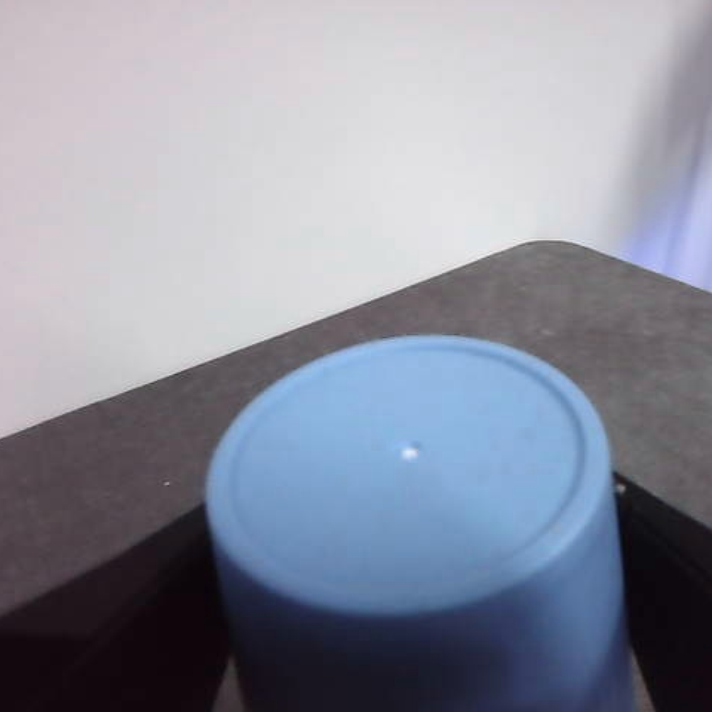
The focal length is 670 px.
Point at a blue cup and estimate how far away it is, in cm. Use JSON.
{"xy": [413, 508], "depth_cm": 8.3}
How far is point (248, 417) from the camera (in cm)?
9.7
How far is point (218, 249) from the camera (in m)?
0.601
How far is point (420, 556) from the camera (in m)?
0.078
